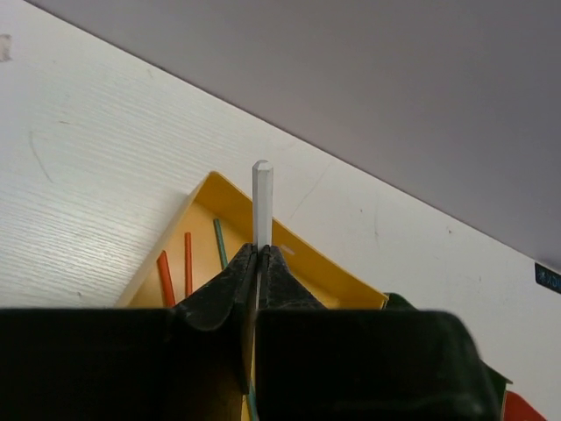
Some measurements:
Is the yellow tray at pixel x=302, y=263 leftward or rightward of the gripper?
right
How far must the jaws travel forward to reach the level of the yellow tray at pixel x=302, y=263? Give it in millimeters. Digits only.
77
